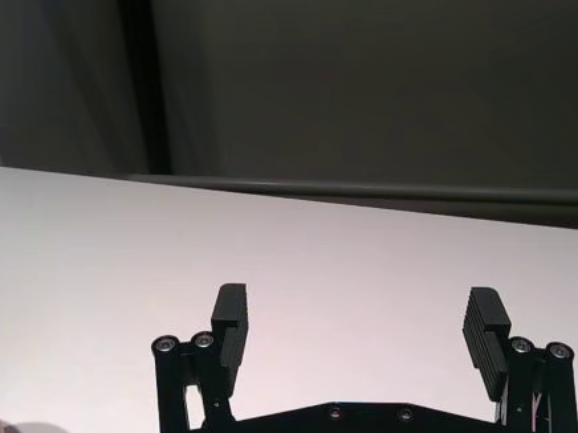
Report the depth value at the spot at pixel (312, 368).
297 mm
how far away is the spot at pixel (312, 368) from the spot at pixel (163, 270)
150 mm
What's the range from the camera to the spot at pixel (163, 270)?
392 mm
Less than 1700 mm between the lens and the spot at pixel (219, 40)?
Yes
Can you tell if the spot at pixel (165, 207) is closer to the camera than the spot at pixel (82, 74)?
Yes
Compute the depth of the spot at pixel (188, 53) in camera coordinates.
918 mm
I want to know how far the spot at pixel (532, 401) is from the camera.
126 mm
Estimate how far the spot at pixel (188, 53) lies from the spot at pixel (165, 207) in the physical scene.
516 mm
